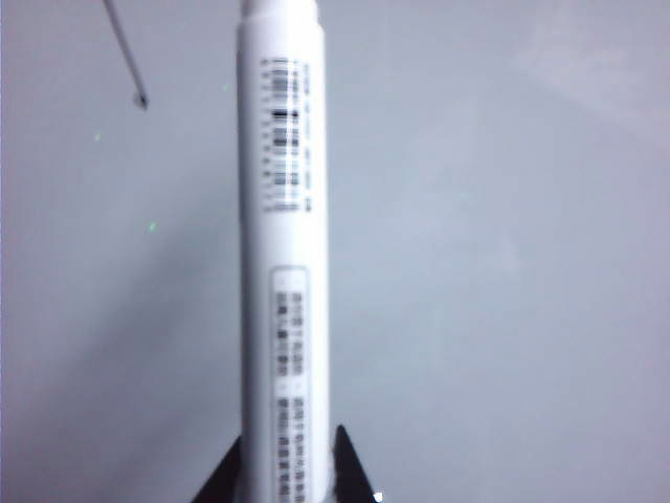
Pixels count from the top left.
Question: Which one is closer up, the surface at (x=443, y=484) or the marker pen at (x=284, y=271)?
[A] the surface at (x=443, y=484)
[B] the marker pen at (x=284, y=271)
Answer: B

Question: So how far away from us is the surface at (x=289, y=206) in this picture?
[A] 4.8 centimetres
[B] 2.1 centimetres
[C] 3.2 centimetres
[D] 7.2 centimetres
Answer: D

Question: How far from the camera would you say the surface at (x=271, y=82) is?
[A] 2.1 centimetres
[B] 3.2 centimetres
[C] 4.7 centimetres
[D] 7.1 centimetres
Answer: D

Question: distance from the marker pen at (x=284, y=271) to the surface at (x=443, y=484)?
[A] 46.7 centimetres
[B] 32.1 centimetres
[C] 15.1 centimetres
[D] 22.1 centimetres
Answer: B

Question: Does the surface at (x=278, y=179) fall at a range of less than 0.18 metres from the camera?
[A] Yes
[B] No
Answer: A

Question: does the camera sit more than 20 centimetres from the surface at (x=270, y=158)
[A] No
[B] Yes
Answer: A

